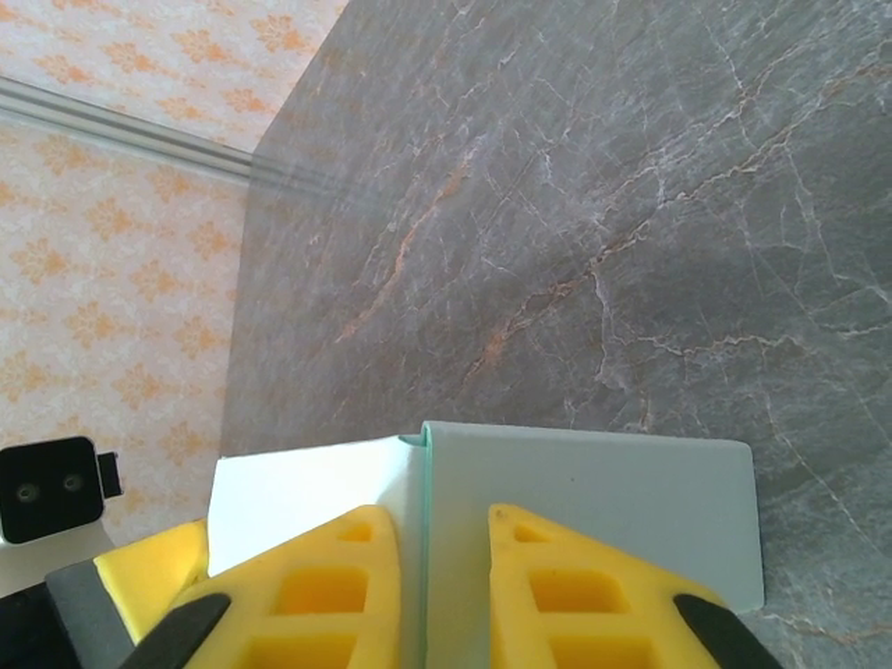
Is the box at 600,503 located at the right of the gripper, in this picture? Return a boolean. true
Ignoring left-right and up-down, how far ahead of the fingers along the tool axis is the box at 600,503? about 1.5 cm
